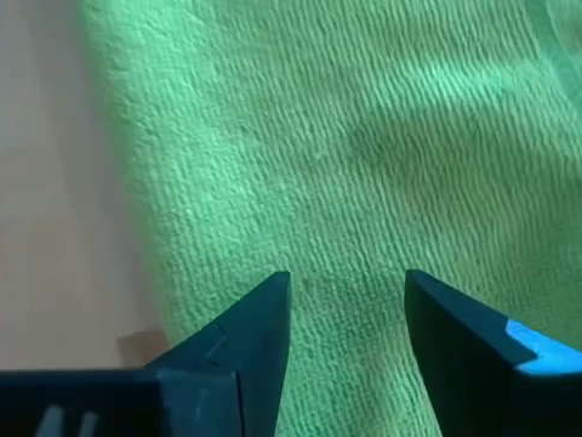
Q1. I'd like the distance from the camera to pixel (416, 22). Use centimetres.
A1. approx. 12.5 cm

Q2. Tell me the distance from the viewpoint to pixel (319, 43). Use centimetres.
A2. approx. 12.6 cm

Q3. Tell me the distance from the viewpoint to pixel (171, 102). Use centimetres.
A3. approx. 12.6 cm

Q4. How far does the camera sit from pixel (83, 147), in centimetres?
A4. approx. 12.7 cm

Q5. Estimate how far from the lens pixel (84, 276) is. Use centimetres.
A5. approx. 12.5 cm

